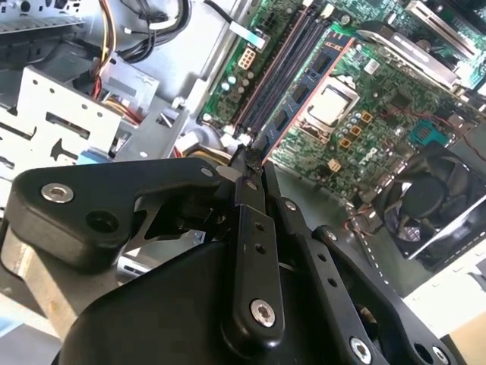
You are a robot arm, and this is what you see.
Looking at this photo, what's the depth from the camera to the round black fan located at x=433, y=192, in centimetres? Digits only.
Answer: 27.7
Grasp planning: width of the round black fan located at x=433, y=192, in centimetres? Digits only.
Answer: 9.0
